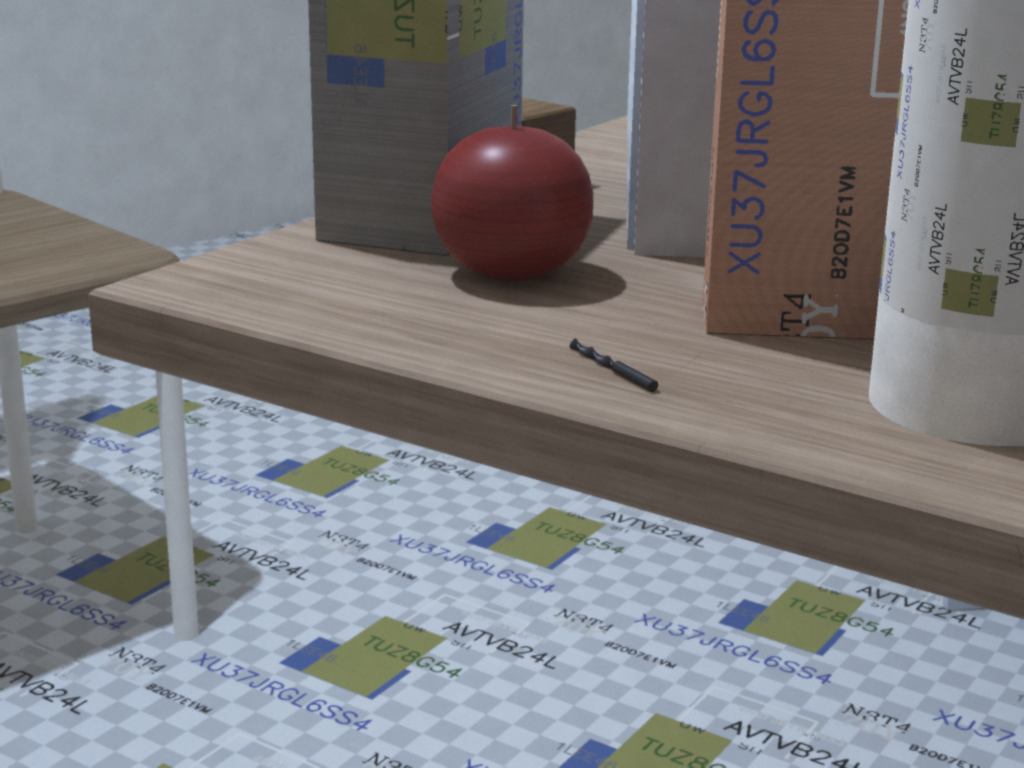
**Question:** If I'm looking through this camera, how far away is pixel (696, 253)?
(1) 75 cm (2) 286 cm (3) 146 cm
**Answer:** 1

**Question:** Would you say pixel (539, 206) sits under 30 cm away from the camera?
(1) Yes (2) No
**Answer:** 2

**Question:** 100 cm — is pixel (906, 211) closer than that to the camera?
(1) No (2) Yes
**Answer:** 2

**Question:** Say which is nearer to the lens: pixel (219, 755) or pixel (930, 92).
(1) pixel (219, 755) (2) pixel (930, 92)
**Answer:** 2

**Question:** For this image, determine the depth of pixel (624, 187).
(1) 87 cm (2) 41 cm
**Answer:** 1

